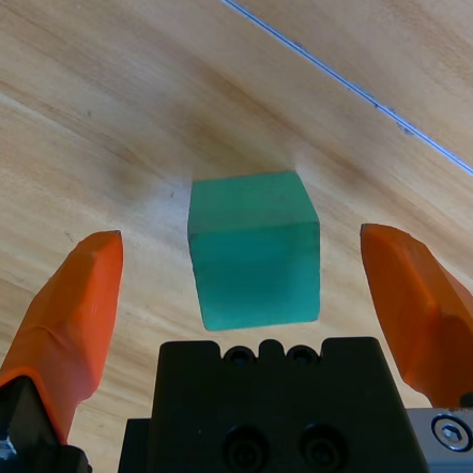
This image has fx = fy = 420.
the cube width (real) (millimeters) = 39
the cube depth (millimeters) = 130
